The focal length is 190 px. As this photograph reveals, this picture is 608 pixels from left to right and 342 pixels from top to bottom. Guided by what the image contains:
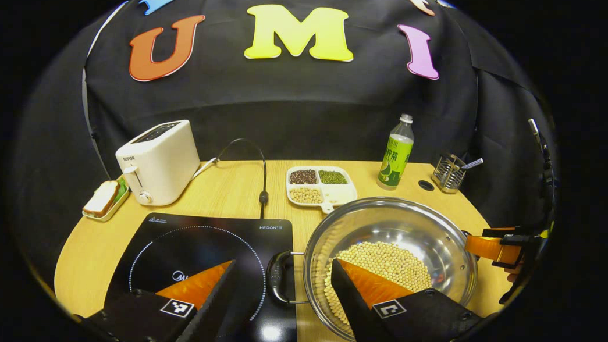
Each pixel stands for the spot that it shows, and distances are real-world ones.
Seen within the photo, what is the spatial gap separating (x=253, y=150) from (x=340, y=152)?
29.4 cm

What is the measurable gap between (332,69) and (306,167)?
36.2cm

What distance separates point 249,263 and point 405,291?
0.176m

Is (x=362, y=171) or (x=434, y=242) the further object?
(x=362, y=171)

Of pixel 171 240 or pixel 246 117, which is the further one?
pixel 246 117

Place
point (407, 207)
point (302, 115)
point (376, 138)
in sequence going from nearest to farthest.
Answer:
point (407, 207) < point (302, 115) < point (376, 138)

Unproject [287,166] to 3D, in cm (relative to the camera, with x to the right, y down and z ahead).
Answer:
(-4.4, -1.5, 49.1)

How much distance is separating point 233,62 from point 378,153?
24.07 inches

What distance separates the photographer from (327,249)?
214 millimetres

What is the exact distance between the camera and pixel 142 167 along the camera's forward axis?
0.811 ft

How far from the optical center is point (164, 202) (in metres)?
0.304

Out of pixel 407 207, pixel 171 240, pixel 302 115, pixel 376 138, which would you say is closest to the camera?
pixel 171 240

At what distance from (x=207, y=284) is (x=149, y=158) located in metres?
0.292

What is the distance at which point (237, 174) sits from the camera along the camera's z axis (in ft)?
1.478

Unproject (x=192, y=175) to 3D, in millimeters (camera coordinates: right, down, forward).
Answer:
(-285, 10, 418)

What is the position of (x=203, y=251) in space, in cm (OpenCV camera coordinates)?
(-12.9, 11.8, 19.5)

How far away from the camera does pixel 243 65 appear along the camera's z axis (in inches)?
17.61

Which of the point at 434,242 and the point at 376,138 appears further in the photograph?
the point at 376,138

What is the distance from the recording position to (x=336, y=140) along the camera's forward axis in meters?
0.615

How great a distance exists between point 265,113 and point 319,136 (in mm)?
192

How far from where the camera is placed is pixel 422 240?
237 millimetres

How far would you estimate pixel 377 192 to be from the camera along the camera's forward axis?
39.5 centimetres

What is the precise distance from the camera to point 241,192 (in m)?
0.380
